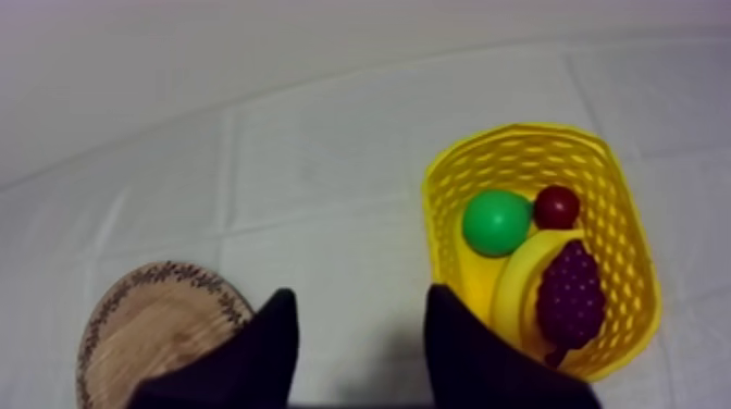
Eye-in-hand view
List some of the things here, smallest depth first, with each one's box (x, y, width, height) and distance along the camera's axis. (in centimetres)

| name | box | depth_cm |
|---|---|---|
| purple grape bunch | [536, 239, 70, 129] | 32.8 |
| yellow banana | [491, 230, 92, 120] | 36.2 |
| green ball | [462, 189, 70, 68] | 36.9 |
| red ball | [534, 185, 46, 45] | 37.7 |
| yellow plastic basket | [423, 123, 238, 259] | 38.7 |
| round wooden plate | [76, 261, 176, 148] | 44.9 |

